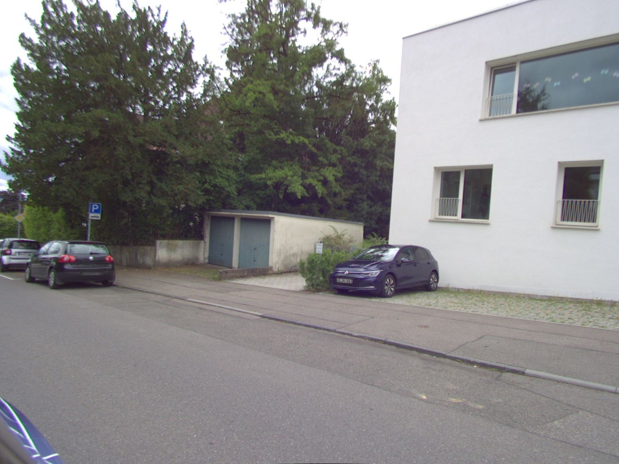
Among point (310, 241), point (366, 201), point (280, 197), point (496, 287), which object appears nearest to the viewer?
point (496, 287)

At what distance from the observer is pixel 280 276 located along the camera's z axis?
15.9 m

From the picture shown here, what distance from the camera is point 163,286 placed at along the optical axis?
1283 cm

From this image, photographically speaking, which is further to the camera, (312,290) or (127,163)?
(127,163)

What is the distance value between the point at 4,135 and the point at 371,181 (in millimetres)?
18210

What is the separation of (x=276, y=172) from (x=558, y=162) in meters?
12.1

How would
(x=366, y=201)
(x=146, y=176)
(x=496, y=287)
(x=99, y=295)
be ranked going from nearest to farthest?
(x=99, y=295)
(x=496, y=287)
(x=146, y=176)
(x=366, y=201)

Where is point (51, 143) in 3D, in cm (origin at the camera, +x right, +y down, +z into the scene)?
(-953, -319, 1470)

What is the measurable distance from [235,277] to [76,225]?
15718 mm

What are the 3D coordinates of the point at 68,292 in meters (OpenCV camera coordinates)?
(-6.94, 1.68, 11.43)

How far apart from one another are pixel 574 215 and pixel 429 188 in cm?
455

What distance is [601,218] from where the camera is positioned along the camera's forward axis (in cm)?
1061

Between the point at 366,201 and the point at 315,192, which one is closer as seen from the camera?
the point at 315,192

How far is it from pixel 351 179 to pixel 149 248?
13162mm

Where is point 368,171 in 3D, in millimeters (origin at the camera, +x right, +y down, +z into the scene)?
(3947, -3958, 25796)

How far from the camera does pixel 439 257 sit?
44.4ft

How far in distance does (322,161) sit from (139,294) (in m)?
15.8

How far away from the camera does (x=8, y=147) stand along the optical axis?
1529 centimetres

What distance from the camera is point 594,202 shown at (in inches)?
422

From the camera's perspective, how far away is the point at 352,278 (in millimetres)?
10111

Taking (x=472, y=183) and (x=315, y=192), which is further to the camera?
(x=472, y=183)

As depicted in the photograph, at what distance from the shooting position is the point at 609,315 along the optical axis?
789 centimetres

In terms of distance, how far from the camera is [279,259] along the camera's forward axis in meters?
16.2
